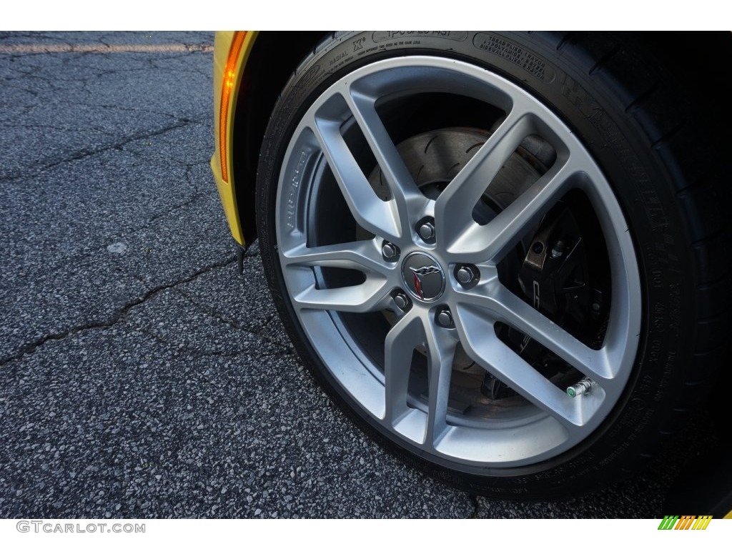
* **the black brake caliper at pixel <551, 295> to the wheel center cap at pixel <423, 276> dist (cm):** 15.3
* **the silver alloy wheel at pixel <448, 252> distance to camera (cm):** 96.7
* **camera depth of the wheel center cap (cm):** 100.0
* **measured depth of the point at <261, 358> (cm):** 132.0
